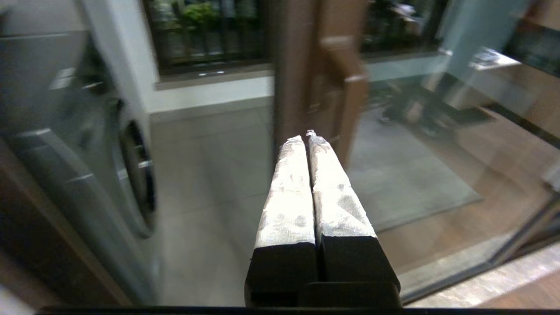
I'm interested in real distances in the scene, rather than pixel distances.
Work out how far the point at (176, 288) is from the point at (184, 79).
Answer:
151.7 centimeters
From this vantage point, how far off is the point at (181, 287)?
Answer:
119.1 centimeters
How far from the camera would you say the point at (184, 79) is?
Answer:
213.8 centimeters
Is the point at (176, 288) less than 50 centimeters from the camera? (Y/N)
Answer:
N
